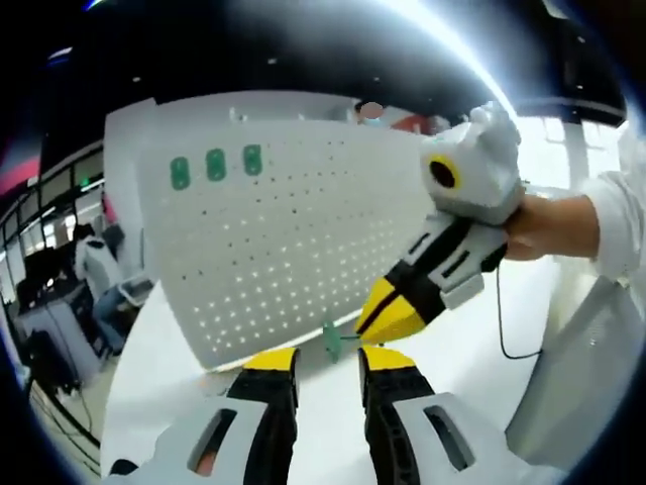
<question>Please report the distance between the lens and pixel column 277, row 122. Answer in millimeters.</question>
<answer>~272 mm.</answer>
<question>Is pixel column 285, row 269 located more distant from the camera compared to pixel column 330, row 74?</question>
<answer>No.</answer>
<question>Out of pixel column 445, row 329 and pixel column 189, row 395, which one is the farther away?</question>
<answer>Pixel column 445, row 329.</answer>
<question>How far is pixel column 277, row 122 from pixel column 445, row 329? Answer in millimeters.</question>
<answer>~446 mm.</answer>
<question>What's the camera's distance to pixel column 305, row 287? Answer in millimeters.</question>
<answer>~351 mm.</answer>
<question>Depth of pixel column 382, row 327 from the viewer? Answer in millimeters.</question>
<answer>~135 mm.</answer>
